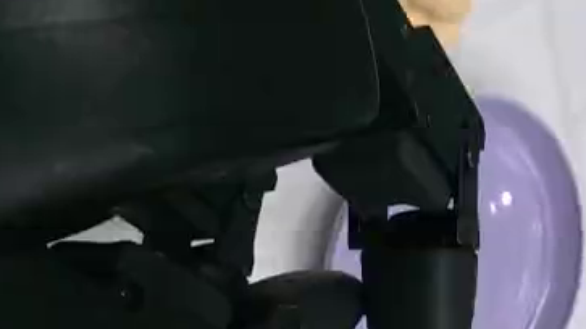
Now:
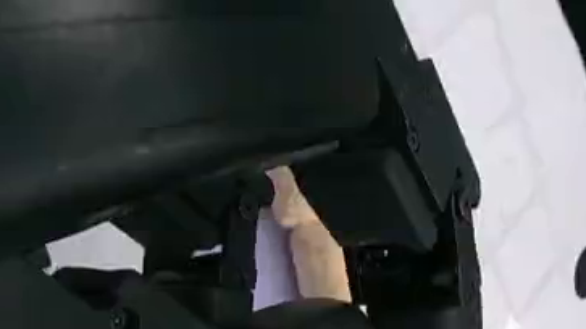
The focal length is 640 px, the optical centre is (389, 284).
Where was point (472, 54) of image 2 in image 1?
out of view
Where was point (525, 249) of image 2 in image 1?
out of view
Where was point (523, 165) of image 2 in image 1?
out of view
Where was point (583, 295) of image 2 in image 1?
out of view
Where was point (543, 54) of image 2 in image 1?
out of view
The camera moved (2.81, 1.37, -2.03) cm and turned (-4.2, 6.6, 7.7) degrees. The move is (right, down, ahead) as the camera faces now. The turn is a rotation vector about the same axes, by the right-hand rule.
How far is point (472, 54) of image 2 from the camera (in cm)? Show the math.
Same point in image 1: out of view, so can't triangulate
Depth by eye ≈ 47.1 cm
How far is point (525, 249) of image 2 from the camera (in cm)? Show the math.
Same point in image 1: out of view, so can't triangulate
Depth by eye ≈ 57.5 cm
